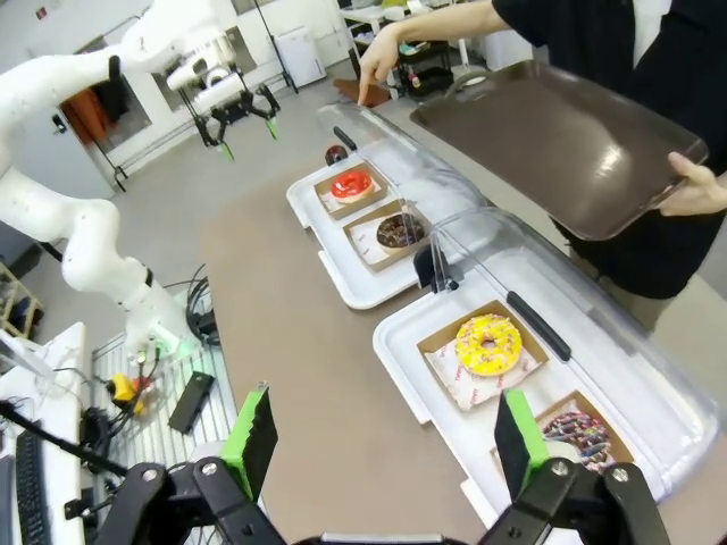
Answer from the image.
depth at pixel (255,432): 12 cm
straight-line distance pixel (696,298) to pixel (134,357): 204 cm
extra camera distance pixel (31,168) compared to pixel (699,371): 164 cm
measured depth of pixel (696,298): 135 cm
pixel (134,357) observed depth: 90 cm
